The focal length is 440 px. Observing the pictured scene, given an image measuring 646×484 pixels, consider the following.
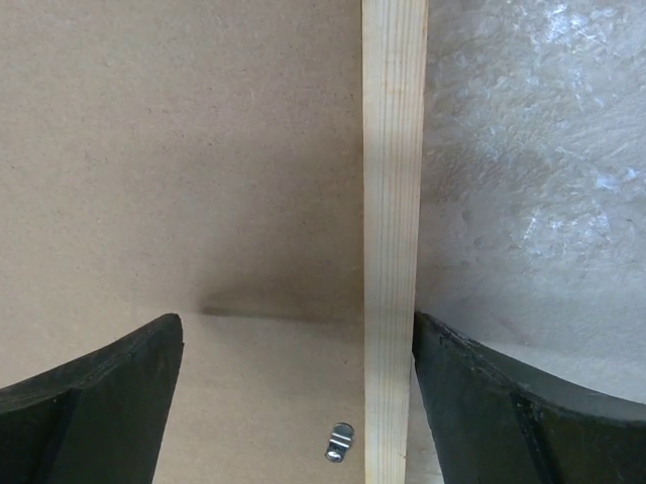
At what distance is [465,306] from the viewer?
5.78 inches

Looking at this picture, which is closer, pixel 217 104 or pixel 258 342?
pixel 217 104

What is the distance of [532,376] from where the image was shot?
0.09 meters

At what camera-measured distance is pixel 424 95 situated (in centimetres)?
12.2

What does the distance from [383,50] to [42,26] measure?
0.346ft

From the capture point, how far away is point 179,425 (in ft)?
0.63

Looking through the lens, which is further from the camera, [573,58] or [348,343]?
[348,343]

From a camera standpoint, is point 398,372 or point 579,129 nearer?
point 579,129

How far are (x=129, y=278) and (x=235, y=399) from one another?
0.07 m

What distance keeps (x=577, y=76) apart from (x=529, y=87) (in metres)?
0.01

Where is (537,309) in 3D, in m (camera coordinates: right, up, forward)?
(0.068, -0.021, 0.142)

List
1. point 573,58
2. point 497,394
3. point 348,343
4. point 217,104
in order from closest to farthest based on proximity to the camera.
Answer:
point 497,394 < point 573,58 < point 217,104 < point 348,343

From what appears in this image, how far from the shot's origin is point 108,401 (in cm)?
8.9

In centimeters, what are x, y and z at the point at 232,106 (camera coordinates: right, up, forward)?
(-2.8, 4.1, 13.3)

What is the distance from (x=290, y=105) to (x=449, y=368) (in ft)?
0.28

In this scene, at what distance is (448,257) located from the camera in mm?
141

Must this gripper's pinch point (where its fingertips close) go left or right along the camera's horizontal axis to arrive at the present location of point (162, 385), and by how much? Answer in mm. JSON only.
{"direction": "left", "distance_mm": 37}

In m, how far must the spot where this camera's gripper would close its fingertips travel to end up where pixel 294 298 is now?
0.01

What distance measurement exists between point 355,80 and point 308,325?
0.277 feet

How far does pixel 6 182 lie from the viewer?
0.524ft

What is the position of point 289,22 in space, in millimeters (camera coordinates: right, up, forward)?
(-9, 60, 119)

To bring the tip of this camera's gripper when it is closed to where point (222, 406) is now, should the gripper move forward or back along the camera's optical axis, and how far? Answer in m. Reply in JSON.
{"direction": "forward", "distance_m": 0.033}

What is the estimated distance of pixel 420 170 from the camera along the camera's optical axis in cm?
12.0

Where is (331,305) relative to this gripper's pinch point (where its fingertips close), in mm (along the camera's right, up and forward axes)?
(12, 6, 5)

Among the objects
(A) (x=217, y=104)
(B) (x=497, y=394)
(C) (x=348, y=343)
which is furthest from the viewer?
(C) (x=348, y=343)

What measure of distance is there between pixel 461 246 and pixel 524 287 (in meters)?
0.02

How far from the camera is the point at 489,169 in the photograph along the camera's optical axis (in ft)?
0.42
